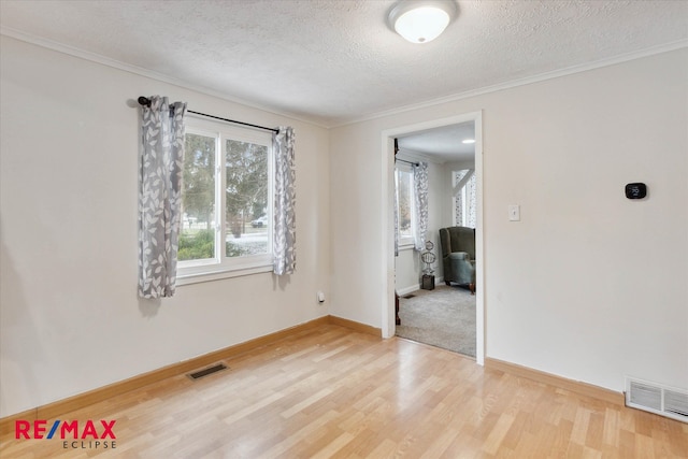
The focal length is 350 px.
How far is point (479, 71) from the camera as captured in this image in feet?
8.46

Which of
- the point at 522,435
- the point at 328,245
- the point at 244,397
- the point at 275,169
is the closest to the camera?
the point at 522,435

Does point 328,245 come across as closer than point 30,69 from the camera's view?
No

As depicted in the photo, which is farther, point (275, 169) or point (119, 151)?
point (275, 169)

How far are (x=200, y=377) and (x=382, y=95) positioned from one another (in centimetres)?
279

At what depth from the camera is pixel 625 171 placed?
232 centimetres

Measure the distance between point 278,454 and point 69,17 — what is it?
2616 mm

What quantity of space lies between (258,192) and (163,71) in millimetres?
1276

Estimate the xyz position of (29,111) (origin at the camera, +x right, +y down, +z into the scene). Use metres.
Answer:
(-1.90, -0.72, 2.11)

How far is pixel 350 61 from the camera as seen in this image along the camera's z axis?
2.41 m

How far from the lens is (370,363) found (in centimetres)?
300

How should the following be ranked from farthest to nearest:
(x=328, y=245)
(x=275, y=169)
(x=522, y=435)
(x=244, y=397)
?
(x=328, y=245) → (x=275, y=169) → (x=244, y=397) → (x=522, y=435)

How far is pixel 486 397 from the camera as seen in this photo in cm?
243

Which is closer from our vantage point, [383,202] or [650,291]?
[650,291]

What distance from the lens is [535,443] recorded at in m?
1.94

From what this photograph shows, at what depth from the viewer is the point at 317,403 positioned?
235 centimetres

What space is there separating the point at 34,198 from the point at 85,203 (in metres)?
0.26

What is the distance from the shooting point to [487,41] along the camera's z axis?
214 cm

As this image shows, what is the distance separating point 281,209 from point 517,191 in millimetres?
2108

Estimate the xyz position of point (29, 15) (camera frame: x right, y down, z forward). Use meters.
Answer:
(-1.69, -1.15, 1.88)

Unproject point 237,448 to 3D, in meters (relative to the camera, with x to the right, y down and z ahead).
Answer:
(-0.58, 1.19, 1.90)

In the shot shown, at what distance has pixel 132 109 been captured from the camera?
2.54 meters

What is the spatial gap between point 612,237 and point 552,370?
107cm
